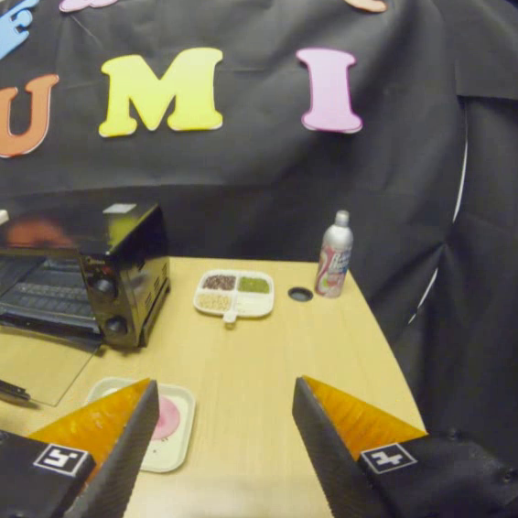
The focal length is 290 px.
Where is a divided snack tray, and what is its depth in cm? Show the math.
Location: (233, 291)
Endpoints: (194, 294), (273, 297)
Size in pixels = sqrt((273 - 194)^2 + (297 - 294)^2) = 79 px
Physical size: about 16.0 cm
Distance from the camera = focal length * physical size / size in pixels = 290 * 16.0 / 79 = 58.7 cm
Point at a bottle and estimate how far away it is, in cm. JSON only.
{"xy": [339, 238], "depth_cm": 52.9}
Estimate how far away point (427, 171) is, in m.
0.62
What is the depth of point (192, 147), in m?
0.70
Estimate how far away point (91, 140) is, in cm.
69.1
